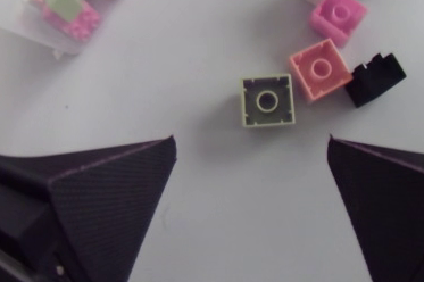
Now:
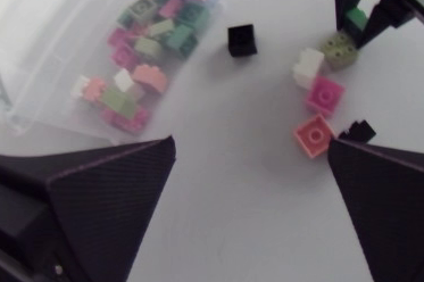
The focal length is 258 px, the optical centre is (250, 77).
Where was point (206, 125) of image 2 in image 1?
[171, 35]
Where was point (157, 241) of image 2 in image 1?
hidden
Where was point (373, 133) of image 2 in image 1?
[402, 75]
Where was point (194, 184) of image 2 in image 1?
[145, 115]
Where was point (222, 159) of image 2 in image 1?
[185, 83]
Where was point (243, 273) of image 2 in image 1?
[198, 248]
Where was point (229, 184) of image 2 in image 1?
[190, 120]
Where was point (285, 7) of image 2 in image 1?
out of view
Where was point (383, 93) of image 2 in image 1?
[411, 30]
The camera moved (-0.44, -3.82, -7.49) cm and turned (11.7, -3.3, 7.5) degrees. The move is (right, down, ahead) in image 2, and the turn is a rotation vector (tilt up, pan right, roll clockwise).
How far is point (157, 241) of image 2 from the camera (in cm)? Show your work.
Same point in image 1: hidden, so can't triangulate
Depth by eye: about 23.1 cm
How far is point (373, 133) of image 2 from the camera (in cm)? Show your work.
Same point in image 1: (402, 75)
Lens distortion: too large to triangulate
Depth by eye: about 21.6 cm
